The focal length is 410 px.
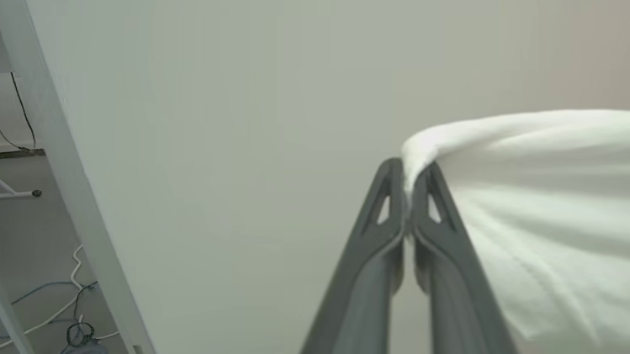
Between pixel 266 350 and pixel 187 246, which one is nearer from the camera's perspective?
pixel 187 246

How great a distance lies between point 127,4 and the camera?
0.891ft

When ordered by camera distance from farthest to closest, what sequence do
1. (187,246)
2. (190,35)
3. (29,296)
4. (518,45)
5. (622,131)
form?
(29,296)
(187,246)
(190,35)
(518,45)
(622,131)

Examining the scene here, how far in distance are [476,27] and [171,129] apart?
21.6 cm

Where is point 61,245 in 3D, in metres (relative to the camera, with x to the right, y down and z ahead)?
(-0.863, 0.234, 1.592)

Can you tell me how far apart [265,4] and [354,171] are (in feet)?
0.407

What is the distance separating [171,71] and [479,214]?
23.7 cm

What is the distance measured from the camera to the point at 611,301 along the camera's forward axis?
0.116 metres

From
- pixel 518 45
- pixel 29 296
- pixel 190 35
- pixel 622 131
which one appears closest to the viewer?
pixel 622 131

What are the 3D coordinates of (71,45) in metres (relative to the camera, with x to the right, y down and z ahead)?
(-0.157, -0.086, 0.290)

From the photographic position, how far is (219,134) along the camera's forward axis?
298mm

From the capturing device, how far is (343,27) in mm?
251

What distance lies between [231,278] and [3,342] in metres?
1.109

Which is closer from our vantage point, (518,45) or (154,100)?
(518,45)

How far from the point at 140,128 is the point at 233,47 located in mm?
91

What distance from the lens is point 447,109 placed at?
260 mm

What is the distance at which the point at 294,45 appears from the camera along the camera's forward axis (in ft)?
0.860

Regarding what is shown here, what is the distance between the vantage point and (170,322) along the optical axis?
383mm

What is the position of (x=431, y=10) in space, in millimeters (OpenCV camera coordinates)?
(70, -102, 237)

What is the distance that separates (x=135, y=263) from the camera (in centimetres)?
36.1

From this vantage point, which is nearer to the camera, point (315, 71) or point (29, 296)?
point (315, 71)

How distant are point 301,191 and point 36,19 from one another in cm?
20.4

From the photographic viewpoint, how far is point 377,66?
0.257m
